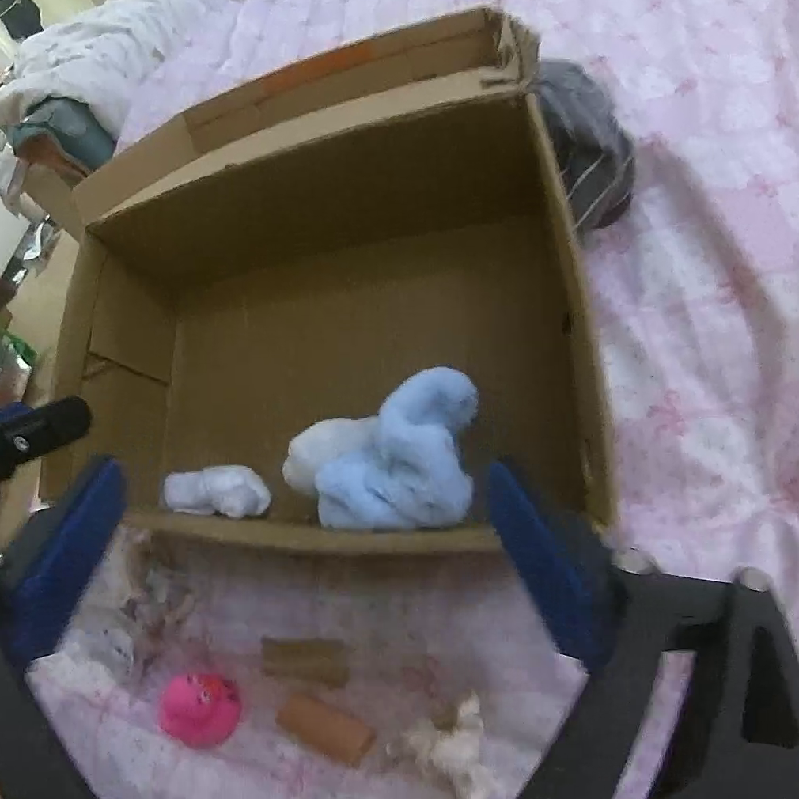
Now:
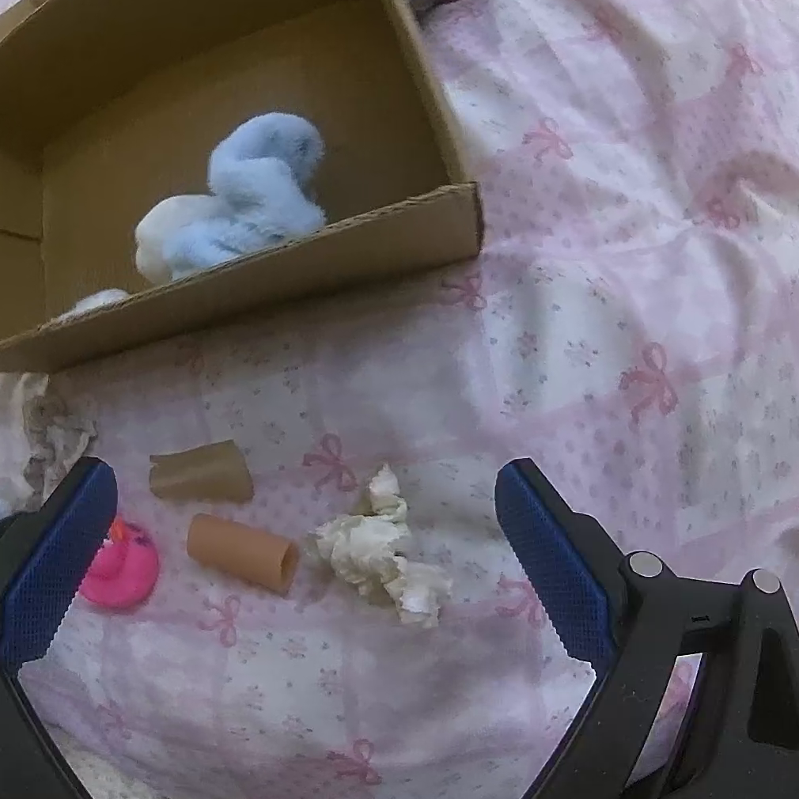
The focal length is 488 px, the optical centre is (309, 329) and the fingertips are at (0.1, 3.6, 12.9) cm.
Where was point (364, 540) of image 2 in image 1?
[445, 752]
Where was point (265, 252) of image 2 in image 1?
[416, 529]
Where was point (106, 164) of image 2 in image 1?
[247, 335]
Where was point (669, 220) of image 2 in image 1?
[751, 495]
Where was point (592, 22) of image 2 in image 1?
[726, 280]
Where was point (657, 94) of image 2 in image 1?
[770, 371]
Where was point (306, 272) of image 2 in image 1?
[444, 546]
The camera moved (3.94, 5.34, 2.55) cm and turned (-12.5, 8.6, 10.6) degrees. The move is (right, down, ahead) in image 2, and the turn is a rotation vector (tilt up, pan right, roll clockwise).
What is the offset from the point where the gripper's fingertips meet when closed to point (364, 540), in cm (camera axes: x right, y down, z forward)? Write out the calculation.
In image 1: (445, 752)
Lens distortion: too large to triangulate
Depth ≈ 14.1 cm
Right of the camera ≈ 1.7 cm
Down from the camera ≈ 6.6 cm
From the fingertips = (right, down, depth) − fingertips = (1.7, 6.6, 14.1) − (0.1, 3.6, 12.9) = (1.6, 3.0, 1.2) cm
If I closed now, would that point be between the fingertips? no
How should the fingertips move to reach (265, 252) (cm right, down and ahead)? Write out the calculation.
In image 1: (416, 529)
Lens distortion: too large to triangulate
Depth ≈ 13.5 cm
Right of the camera = (x − centre x) × depth ÷ focal length = (265 − 309) × 13.5 ÷ 488 = -1.2 cm
Down from the camera = (y − centre y) × depth ÷ focal length = (252 − 329) × 13.5 ÷ 488 = -2.1 cm
From the fingertips = (right, down, depth) − fingertips = (-1.2, -2.1, 13.5) − (0.1, 3.6, 12.9) = (-1.3, -5.7, 0.6) cm
If I closed now, would that point be between the fingertips? no
